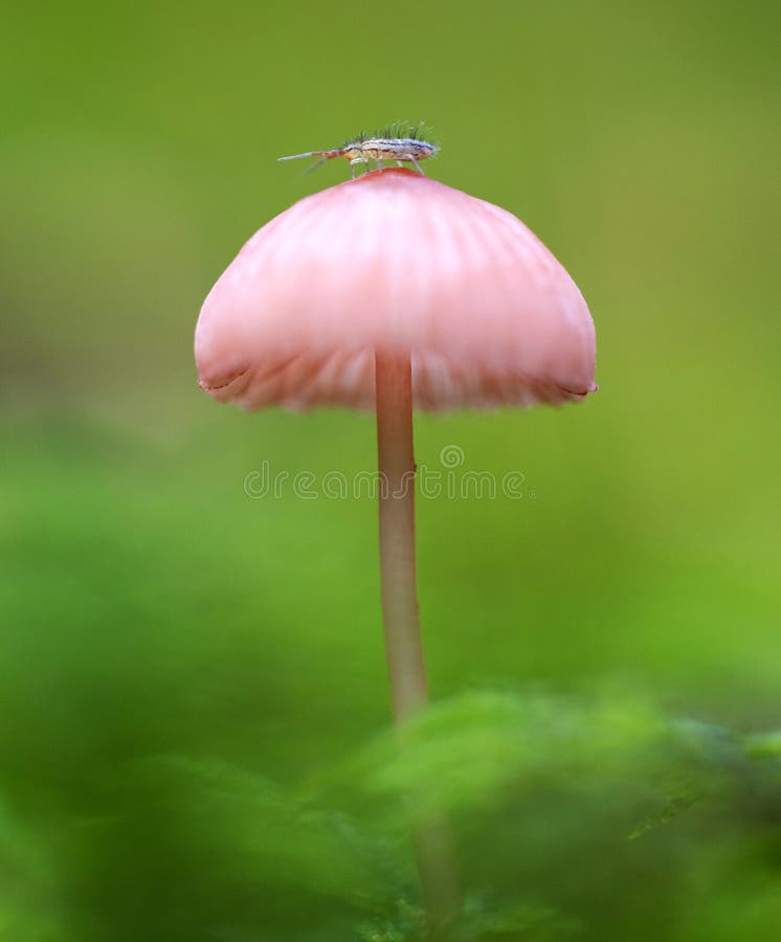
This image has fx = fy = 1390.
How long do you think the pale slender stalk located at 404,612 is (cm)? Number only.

2.0

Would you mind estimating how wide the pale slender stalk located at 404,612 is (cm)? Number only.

0.1

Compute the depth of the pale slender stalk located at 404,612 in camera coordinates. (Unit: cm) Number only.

4.7

